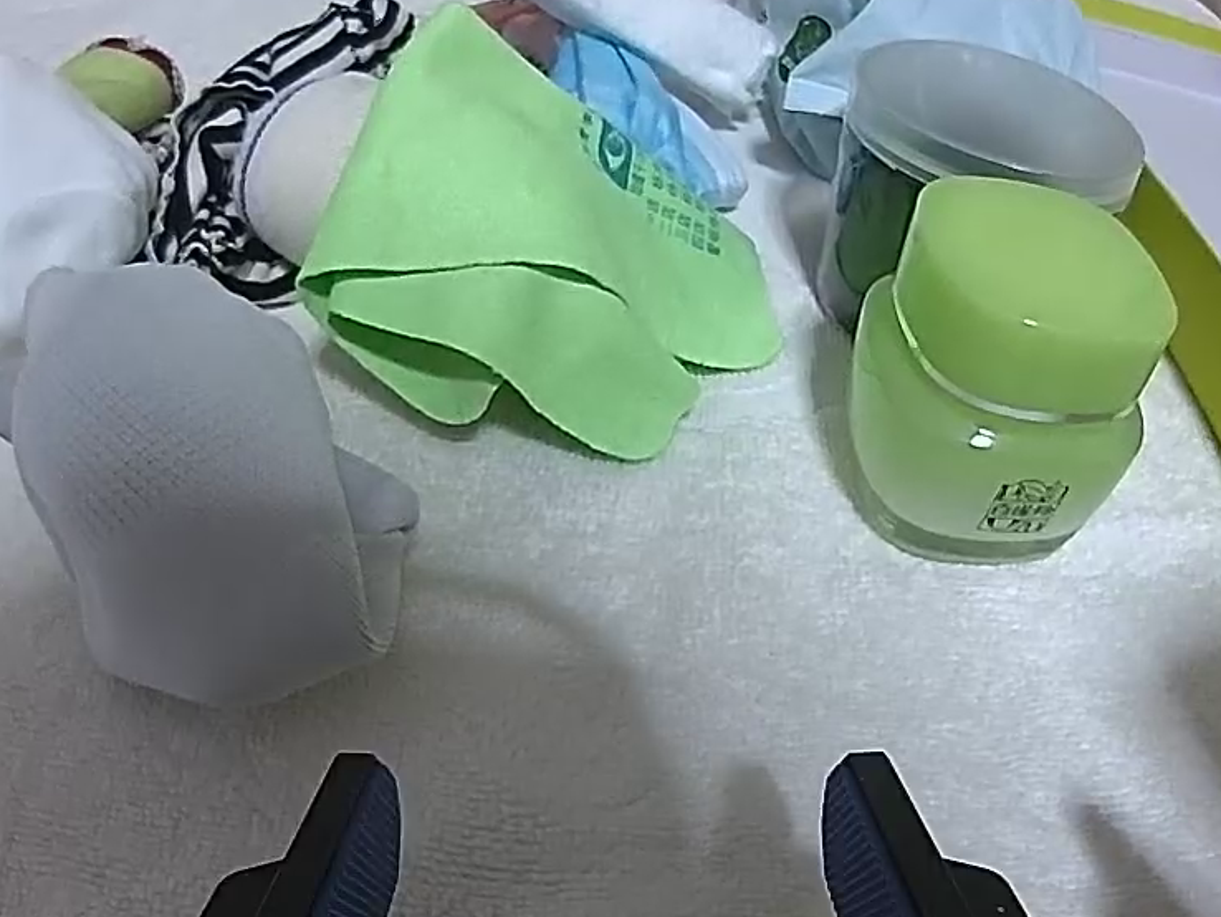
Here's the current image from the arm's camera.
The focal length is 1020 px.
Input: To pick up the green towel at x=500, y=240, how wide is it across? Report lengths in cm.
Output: 8.4 cm
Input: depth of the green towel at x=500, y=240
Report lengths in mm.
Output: 182 mm
